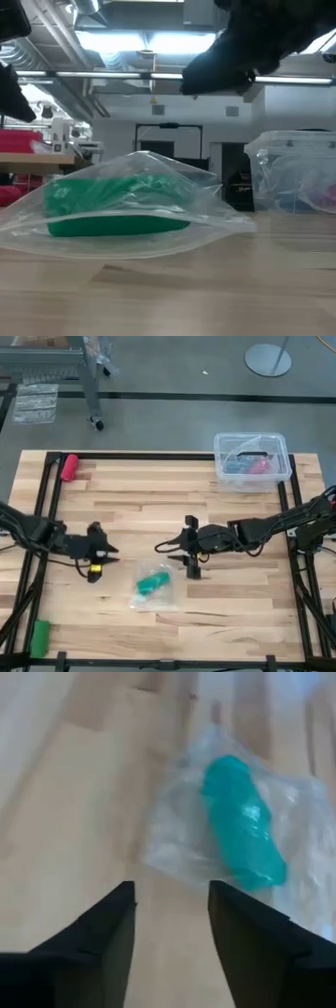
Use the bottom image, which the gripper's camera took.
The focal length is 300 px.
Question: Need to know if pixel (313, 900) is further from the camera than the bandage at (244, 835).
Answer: Yes

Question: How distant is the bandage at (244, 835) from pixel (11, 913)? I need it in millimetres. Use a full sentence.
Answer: The straight-line distance between pixel (11, 913) and the bandage at (244, 835) is 174 mm.

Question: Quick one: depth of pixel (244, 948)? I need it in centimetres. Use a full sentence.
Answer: The range from the camera to pixel (244, 948) is 7.6 cm.

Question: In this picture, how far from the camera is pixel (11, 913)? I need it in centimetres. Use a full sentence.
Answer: Measured from the camera, pixel (11, 913) is 19.6 cm away.

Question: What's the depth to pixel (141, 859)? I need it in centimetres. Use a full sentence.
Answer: The z-distance from the camera to pixel (141, 859) is 24.3 cm.

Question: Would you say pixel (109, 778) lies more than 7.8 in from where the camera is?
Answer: Yes

